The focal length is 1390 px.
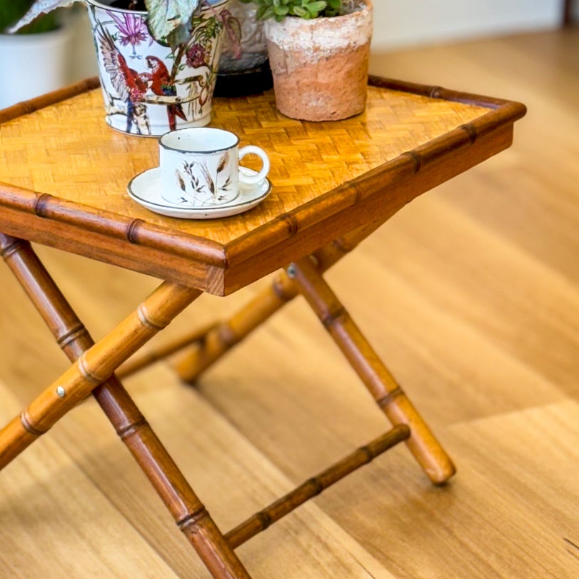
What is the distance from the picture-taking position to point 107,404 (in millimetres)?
1665

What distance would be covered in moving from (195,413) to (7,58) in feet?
3.75

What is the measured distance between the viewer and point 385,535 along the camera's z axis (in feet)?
6.10

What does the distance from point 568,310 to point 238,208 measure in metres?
1.11

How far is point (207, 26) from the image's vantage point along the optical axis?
1.60 meters

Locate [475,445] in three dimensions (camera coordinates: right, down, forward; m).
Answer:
(0.27, 0.23, 2.06)

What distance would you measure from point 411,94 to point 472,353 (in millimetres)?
614

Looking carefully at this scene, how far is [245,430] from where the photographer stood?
2.08m

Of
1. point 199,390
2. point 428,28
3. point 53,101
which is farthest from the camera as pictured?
point 428,28

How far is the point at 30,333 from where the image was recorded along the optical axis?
2303 millimetres

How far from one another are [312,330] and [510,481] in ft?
1.66

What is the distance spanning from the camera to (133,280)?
2482mm

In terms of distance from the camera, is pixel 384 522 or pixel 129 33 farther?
pixel 384 522

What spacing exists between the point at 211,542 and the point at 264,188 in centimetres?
46

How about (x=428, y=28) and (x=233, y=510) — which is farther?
(x=428, y=28)

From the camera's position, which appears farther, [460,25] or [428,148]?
[460,25]

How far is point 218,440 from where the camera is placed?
80.8 inches

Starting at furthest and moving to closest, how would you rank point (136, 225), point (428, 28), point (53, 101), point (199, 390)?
point (428, 28) → point (199, 390) → point (53, 101) → point (136, 225)

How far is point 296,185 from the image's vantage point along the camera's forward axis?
5.06 feet

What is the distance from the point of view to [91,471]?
1976 millimetres

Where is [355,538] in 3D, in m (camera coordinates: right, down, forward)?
(0.09, 0.33, 1.85)

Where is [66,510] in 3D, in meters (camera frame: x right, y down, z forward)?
(-0.30, 0.30, 1.89)

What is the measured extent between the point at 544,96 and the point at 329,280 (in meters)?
1.07
